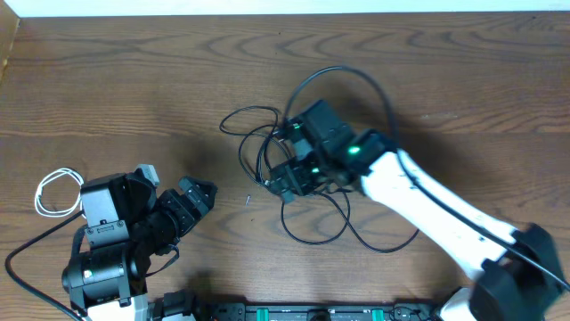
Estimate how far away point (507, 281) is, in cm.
40.4
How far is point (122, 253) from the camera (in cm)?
46.0
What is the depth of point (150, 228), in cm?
56.5
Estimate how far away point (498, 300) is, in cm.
40.2
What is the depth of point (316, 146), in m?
0.618
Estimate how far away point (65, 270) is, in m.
0.469
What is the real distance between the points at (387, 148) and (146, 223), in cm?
34.5
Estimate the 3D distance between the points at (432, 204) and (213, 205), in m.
0.321
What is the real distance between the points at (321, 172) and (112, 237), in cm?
32.0
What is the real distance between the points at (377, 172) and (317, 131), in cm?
12.1
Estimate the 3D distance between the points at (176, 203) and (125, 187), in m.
0.094
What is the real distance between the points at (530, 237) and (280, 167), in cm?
38.9
